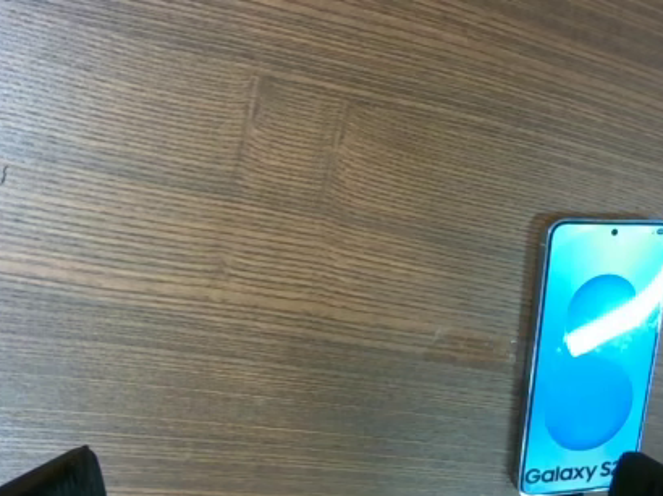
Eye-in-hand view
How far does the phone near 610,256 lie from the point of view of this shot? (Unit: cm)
25.1cm
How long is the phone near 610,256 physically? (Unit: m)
0.144m
